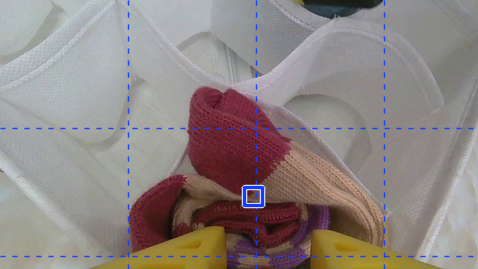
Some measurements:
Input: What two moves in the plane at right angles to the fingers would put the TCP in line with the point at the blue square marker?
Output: Left: 0.4 centimetres / up: 1.2 centimetres.
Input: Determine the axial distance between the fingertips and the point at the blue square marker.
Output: About 0.7 centimetres.
